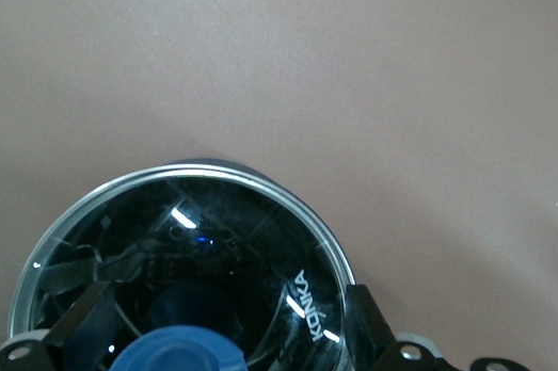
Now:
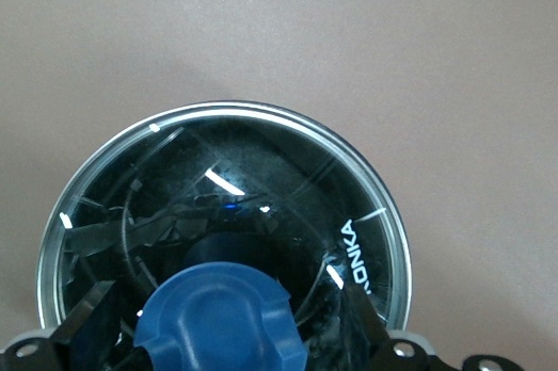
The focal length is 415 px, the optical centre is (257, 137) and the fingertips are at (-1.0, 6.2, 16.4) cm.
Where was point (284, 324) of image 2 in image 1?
out of view
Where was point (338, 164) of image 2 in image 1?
[290, 218]
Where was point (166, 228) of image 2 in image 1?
[136, 265]
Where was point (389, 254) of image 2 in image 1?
[342, 300]
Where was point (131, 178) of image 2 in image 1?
[101, 215]
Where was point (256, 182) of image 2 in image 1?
[217, 221]
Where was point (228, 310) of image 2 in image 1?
[188, 365]
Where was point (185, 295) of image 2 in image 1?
[147, 356]
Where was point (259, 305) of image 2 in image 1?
[217, 362]
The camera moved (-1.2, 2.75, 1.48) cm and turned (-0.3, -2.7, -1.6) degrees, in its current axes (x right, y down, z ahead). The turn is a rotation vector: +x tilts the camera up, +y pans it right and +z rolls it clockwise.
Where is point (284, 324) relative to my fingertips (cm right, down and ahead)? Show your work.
Match in image 1: out of view, so can't triangulate
Estimated depth ≈ 14.7 cm
Right of the camera = (x − centre x) × depth ÷ focal length = (284 − 257) × 14.7 ÷ 415 = 1.0 cm
Down from the camera = (y − centre y) × depth ÷ focal length = (324 − 137) × 14.7 ÷ 415 = 6.6 cm
Offset = (right, down, depth) − fingertips = (1.0, 6.6, 14.7) − (-1.0, 6.2, 16.4) = (2.0, 0.4, -1.7) cm
Between the fingers? yes
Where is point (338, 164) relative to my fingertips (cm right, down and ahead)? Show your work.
Match in image 1: (290, 218)
Lens distortion: small
Corrected for the turn = (290, 218) rotated by (0.3, 2.7, 1.6) degrees = (307, 217)
Disparity in y = 217 − 164 = 53 px
Pixels from centre = 217 − 137 = 80 px
Depth = (focal length × move down − pixels from centre × move ahead) ÷ disparity = (415 × 2.75 − 80 × 1.48) ÷ 53 = (1141.25 − 118.4) ÷ 53 = 1022.85 ÷ 53 = 19.3 cm
Right of the camera = (x − centre x) × depth ÷ focal length = (338 − 257) × 19.3 ÷ 415 = 3.8 cm
Down from the camera = (y − centre y) × depth ÷ focal length = (164 − 137) × 19.3 ÷ 415 = 1.3 cm
Offset = (right, down, depth) − fingertips = (3.8, 1.3, 19.3) − (-1.0, 6.2, 16.4) = (4.8, -4.9, 2.9) cm
Between the fingers? no
